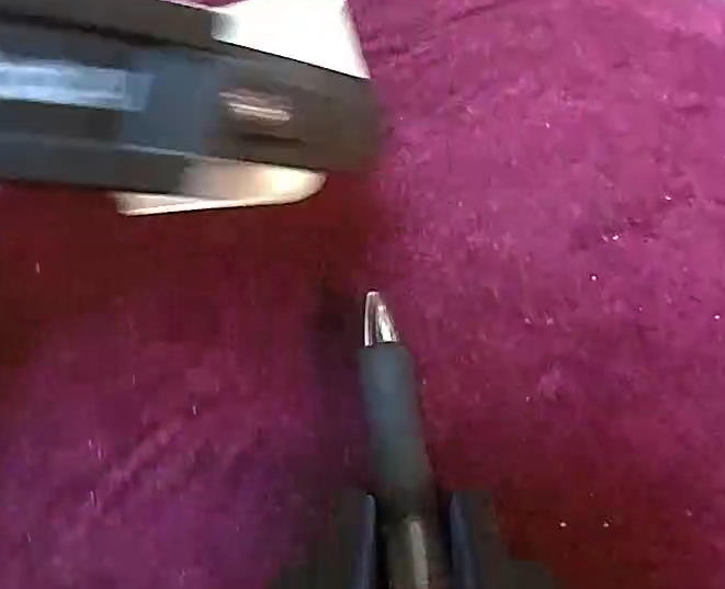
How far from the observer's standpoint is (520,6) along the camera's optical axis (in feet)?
0.791

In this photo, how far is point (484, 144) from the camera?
7.61 inches

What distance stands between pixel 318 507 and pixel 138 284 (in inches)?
3.12

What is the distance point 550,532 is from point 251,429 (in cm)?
6.7

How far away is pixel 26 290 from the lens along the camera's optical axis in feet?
0.578

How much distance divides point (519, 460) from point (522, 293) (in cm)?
4.3

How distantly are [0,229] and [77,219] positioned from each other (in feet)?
0.096

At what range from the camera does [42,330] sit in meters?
0.167

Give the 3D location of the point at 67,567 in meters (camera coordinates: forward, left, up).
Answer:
(0.128, 0.065, -0.058)

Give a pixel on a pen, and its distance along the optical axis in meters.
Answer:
(412, 543), 0.109 meters

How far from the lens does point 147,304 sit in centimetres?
16.8

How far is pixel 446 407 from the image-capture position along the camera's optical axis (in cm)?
14.4

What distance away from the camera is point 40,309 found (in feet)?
0.562

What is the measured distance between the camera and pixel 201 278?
0.563 ft

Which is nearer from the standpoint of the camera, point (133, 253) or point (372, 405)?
point (372, 405)

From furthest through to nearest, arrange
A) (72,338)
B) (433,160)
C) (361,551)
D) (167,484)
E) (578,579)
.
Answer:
(433,160)
(72,338)
(167,484)
(578,579)
(361,551)

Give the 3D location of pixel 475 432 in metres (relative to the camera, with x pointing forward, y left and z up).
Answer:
(0.139, -0.024, -0.029)

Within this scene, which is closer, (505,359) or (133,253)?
(505,359)
